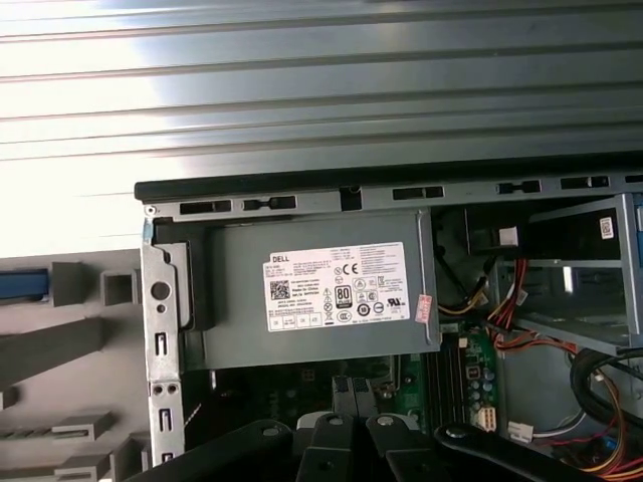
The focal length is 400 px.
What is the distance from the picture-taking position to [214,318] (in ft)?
0.702

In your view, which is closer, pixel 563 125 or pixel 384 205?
pixel 384 205

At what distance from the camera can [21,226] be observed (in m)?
0.370

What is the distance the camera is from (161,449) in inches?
7.74

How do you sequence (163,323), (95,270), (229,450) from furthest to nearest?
1. (95,270)
2. (163,323)
3. (229,450)

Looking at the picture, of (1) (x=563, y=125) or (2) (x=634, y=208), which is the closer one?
(2) (x=634, y=208)

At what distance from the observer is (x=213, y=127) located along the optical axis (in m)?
0.377

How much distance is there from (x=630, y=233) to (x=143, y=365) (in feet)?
1.257

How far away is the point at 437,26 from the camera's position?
383mm

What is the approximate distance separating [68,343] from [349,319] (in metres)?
0.241

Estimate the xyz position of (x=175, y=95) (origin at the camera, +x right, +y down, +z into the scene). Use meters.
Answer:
(-0.139, -0.143, 0.377)

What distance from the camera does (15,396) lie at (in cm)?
35.8

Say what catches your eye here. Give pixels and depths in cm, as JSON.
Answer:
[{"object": "disk", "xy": [21, 283], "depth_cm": 30.0}, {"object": "grey fixture", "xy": [69, 342], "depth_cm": 31.6}, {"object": "perforated side wall", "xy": [162, 332], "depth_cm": 20.0}]

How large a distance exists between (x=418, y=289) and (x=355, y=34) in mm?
281

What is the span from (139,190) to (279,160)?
7.51 inches

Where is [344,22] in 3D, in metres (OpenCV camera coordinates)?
(0.022, -0.216, 0.381)

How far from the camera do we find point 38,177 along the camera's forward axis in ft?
1.220

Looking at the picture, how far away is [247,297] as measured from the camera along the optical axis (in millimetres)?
215
